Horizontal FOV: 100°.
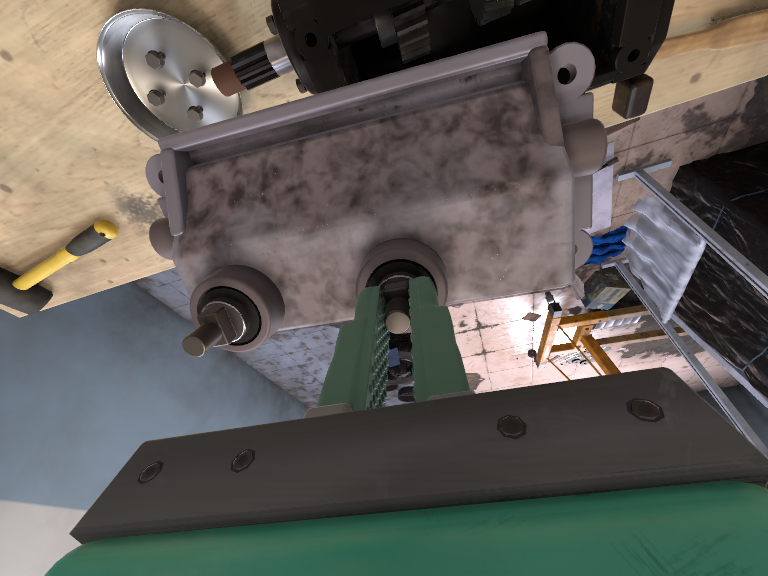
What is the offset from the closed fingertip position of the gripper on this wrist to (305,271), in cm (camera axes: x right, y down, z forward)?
(-5.1, -1.5, 2.9)

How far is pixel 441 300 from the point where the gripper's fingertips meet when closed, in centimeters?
2.4

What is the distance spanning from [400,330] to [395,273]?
0.032m

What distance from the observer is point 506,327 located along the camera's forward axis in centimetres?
248.0

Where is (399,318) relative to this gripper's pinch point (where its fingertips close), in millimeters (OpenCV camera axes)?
(-1, 7, -19)

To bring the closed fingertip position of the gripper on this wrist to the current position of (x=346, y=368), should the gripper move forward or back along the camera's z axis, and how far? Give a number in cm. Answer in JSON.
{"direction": "back", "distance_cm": 5.3}

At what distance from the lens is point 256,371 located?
277.7 cm

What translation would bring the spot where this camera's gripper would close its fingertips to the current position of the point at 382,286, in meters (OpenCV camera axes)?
(-0.008, -0.006, 0.002)

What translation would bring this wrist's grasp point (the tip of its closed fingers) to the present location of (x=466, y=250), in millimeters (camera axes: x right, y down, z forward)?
(36, -25, 16)

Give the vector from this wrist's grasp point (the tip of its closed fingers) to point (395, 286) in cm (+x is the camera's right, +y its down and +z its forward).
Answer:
(-0.2, -0.6, -0.6)

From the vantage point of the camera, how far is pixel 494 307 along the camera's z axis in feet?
7.485

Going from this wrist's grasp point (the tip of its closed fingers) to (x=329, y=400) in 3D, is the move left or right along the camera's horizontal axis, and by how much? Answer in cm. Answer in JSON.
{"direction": "left", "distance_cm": 2.2}

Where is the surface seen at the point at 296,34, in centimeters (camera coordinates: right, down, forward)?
(-6.7, -19.5, 24.8)

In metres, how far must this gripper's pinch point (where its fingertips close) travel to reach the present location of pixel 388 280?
0.011

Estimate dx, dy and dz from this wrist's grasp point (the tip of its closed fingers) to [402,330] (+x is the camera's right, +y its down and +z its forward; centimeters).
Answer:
(0.1, 1.2, -1.7)

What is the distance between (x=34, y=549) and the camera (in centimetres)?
125.2

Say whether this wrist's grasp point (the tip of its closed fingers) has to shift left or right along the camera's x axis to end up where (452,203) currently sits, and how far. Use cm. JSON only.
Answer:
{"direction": "right", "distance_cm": 2.7}

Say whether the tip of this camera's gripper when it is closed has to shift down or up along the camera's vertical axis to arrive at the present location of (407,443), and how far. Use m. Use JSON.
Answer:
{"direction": "down", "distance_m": 0.022}
